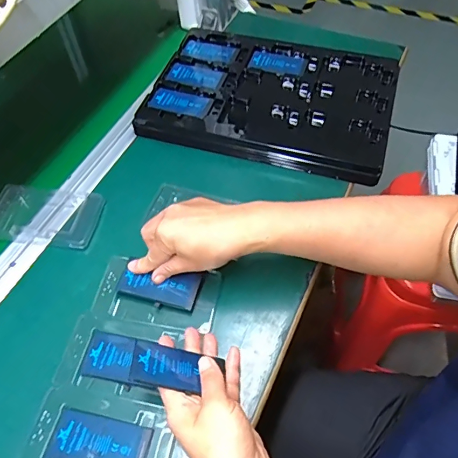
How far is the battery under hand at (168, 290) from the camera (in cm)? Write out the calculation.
Edge pixels: (122, 274), (197, 293)
Real size ≈ 8.3 cm
Size in the image = √((197 − 122)² + (293 − 274)²) = 77 px
Focal length ≈ 430 px
Distance from the camera = focal length × real size / size in the image = 430 × 8.3 / 77 = 46.4 cm
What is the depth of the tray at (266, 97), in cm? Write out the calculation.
Edge pixels: (135, 112), (385, 154)
Real size ≈ 36.2 cm
Size in the image = √((385 − 135)² + (154 − 112)²) = 254 px
Distance from the camera = focal length × real size / size in the image = 430 × 36.2 / 254 = 61.3 cm
